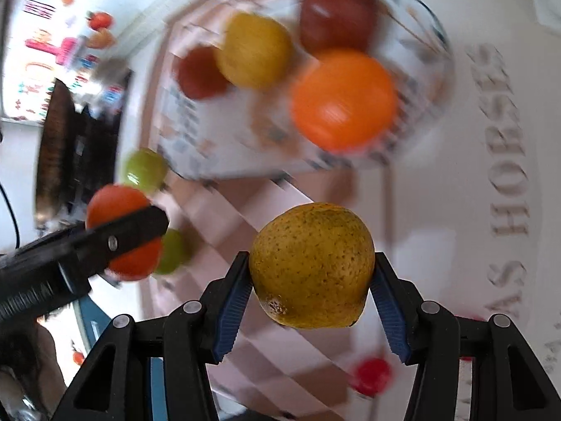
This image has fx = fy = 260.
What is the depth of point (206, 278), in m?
0.235
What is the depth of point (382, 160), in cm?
17.1
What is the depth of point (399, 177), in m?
0.166
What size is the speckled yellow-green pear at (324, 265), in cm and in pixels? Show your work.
Physical size ~ 5.2 cm
Edge pixels: (249, 265), (373, 265)
Size in the image = 373 - 249 = 124 px
